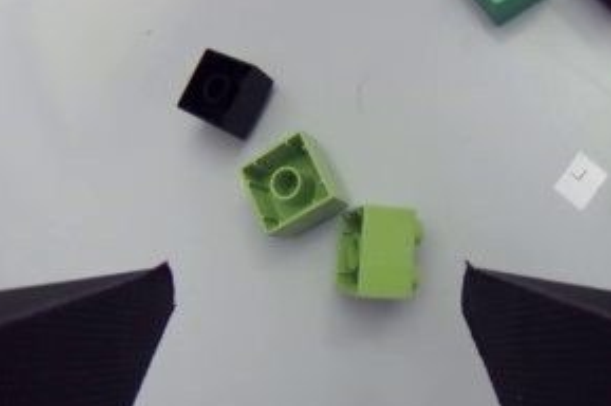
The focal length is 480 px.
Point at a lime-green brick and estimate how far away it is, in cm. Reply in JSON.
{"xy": [379, 252], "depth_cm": 15.7}
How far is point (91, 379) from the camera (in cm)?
6.7
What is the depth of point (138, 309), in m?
0.087
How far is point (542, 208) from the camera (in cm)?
16.9
